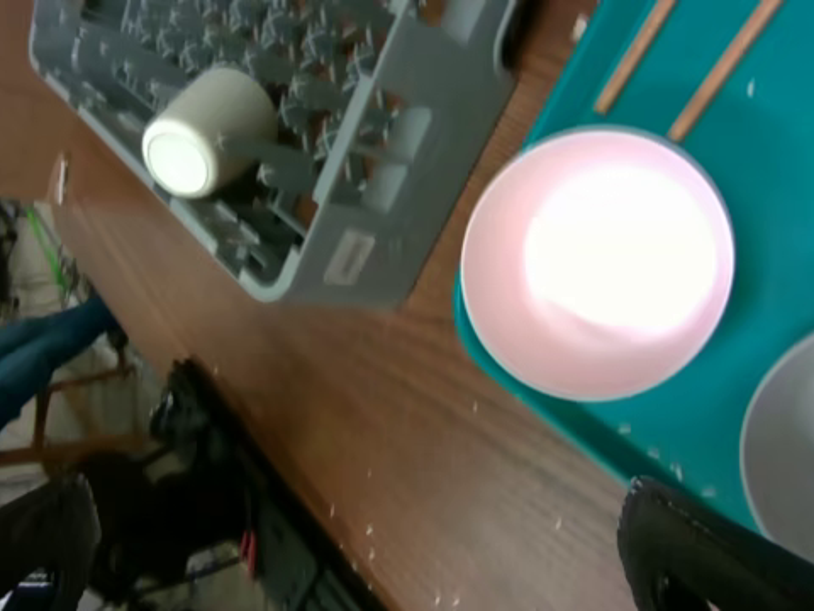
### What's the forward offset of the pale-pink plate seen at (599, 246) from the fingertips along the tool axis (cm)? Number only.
18.3

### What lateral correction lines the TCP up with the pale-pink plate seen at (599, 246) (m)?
right by 0.118

